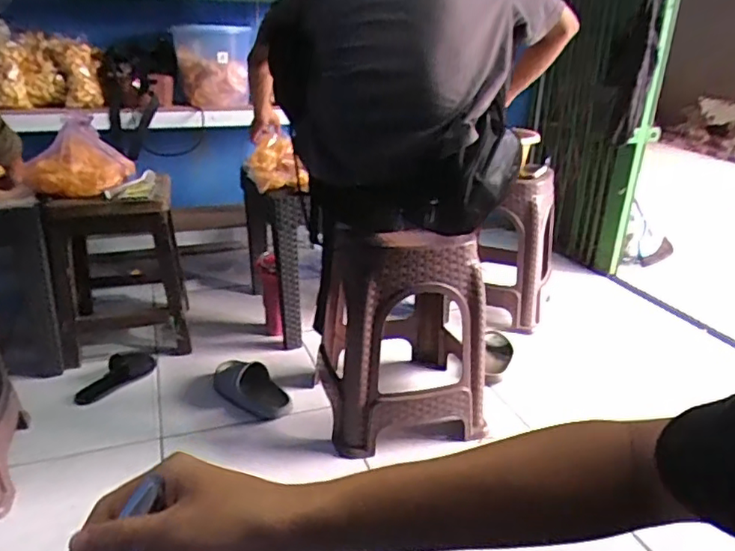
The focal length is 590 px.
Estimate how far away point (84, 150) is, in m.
1.410
